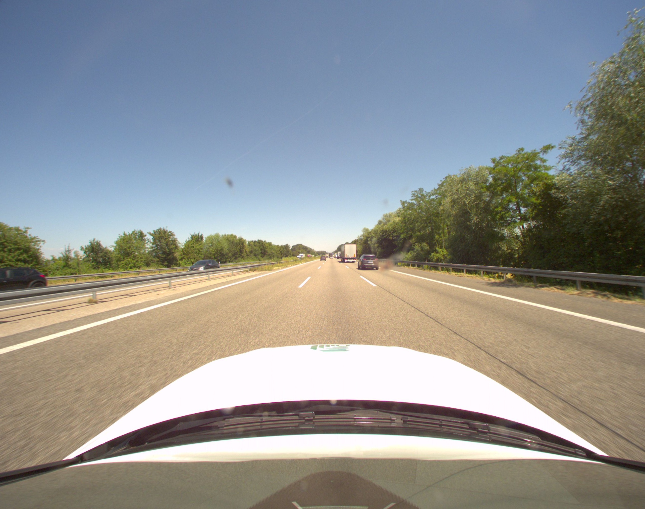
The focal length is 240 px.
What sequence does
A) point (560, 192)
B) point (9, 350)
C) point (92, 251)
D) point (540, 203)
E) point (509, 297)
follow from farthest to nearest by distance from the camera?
point (92, 251), point (540, 203), point (560, 192), point (509, 297), point (9, 350)

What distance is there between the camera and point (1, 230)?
2227 centimetres

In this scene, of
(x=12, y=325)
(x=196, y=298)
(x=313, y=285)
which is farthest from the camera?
(x=313, y=285)

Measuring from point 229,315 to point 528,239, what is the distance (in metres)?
18.6

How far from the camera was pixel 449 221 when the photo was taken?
81.1 ft

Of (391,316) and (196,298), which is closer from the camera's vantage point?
(391,316)

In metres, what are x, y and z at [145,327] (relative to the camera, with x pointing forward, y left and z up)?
(5.29, 3.98, -1.62)

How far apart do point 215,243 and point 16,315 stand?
57.8 m

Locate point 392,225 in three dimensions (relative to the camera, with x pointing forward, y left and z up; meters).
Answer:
(50.02, -13.59, 5.66)

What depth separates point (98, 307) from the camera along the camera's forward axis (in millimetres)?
7710

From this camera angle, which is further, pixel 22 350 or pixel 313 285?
pixel 313 285

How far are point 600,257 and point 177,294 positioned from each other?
1978 cm

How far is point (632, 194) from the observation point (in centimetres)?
1111

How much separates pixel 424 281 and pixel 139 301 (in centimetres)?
1297

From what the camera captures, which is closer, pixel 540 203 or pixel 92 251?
pixel 540 203

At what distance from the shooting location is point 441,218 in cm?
2865

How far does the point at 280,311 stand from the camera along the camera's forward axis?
6.60 meters

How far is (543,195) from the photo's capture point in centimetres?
1430

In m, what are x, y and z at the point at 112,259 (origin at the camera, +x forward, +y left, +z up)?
(34.39, 30.63, -0.87)

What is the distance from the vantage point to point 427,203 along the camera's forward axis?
30268 mm

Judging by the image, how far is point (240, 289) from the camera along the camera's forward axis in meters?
11.3

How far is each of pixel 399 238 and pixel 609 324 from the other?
41.0 m

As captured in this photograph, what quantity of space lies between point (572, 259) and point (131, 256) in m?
55.4
